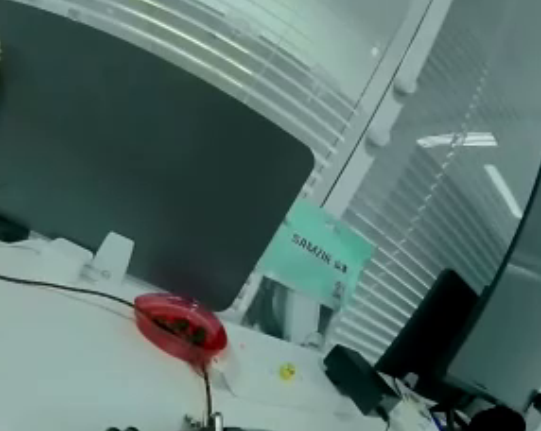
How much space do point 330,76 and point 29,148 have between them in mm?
394

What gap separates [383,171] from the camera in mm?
451

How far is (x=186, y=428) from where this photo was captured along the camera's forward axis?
0.152 m

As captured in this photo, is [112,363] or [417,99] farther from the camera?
[417,99]

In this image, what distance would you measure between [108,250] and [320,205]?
0.279m

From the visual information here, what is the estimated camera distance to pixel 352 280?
419 millimetres

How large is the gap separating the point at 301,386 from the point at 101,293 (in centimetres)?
22.2

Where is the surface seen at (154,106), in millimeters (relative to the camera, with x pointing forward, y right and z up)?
(288, -116, 119)

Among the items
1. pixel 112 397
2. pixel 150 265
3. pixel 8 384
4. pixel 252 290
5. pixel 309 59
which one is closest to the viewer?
pixel 8 384

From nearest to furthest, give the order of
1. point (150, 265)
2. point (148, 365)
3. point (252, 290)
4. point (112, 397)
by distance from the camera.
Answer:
point (112, 397) → point (148, 365) → point (150, 265) → point (252, 290)

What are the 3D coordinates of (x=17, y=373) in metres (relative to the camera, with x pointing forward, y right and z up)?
(0.111, -0.149, -0.086)

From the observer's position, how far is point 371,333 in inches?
19.20

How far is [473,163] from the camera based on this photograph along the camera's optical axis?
524 millimetres

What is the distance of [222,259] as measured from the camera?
33.4cm

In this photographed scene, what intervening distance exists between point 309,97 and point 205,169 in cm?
19.6

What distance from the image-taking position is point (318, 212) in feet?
1.275

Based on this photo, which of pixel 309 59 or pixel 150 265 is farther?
pixel 309 59

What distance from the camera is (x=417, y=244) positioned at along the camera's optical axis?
49.9cm

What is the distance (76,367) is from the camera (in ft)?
0.477

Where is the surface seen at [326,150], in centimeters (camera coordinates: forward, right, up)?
(41.6, 7.8, 9.2)

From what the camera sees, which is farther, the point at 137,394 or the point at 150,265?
the point at 150,265

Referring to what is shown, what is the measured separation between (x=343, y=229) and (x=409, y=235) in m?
0.158

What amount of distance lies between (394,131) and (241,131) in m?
0.260
